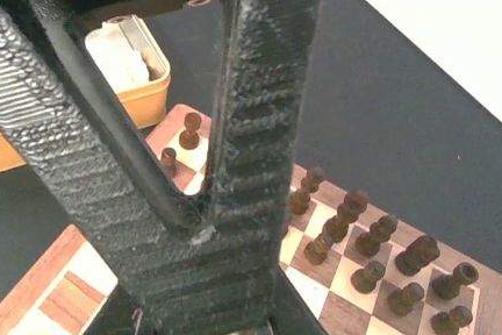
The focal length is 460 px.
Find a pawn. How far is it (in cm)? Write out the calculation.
Position in the image: (446, 323)
Opposite edges: (434, 331), (471, 312)
Apparent span = sqrt((471 - 434)**2 + (331 - 312)**2) = 42 px
Real span ~ 2.8 cm
Distance from the camera = focal length * real span / apparent span = 460 * 2.8 / 42 = 30.7 cm
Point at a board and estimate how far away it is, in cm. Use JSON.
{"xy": [47, 312], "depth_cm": 27.8}
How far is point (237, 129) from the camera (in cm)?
5.6
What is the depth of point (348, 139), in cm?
43.2
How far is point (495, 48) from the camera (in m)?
0.493
